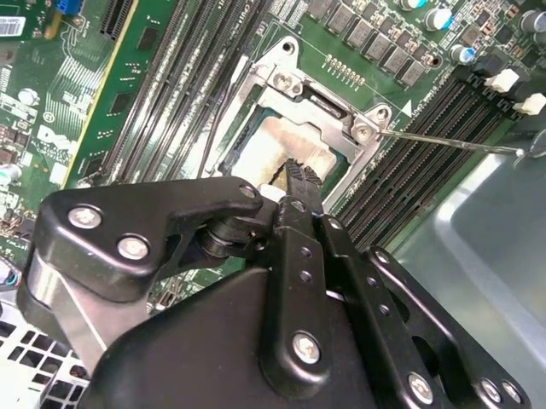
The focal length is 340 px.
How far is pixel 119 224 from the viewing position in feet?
0.24

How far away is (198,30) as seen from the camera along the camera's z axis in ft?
0.48

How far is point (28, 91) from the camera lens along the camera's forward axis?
15.6 cm

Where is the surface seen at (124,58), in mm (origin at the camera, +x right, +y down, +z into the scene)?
(-56, -55, 128)

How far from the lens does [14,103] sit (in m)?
0.16

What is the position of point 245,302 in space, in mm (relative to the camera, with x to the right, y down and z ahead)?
(-6, 22, 75)

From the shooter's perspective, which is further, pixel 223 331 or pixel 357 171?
pixel 357 171

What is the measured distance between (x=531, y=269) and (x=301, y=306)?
0.12m

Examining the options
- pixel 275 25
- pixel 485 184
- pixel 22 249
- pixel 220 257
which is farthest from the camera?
pixel 22 249

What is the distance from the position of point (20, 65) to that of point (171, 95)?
0.225 ft

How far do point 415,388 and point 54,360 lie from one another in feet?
0.85

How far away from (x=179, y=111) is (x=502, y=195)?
0.16 m

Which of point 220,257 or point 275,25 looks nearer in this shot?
point 220,257

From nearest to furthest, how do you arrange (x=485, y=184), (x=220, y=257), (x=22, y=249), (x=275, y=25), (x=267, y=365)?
(x=267, y=365), (x=220, y=257), (x=275, y=25), (x=485, y=184), (x=22, y=249)

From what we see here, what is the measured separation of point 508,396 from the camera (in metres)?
0.08

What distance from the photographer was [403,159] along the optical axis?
0.584 feet

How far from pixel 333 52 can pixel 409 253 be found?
4.71 inches

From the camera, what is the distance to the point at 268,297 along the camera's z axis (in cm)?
7.7

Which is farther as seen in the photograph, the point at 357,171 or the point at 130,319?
the point at 357,171

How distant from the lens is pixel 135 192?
0.275 feet

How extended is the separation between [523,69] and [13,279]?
28.5 centimetres

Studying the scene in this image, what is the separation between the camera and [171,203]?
0.287 ft

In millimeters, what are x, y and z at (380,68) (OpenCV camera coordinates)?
(51, -63, 157)
